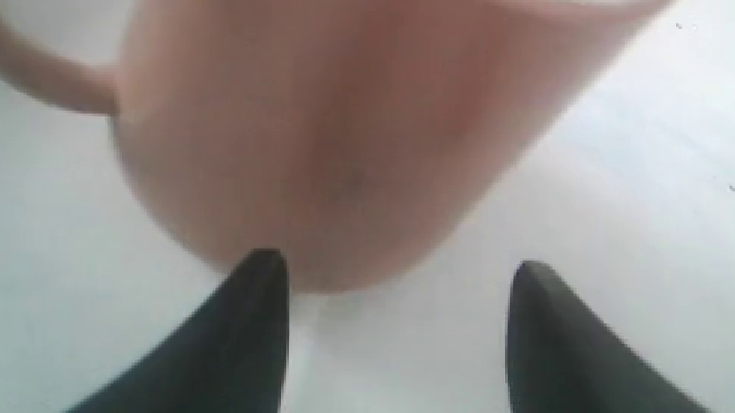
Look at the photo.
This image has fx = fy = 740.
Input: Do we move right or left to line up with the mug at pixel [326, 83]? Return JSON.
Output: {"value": "left"}
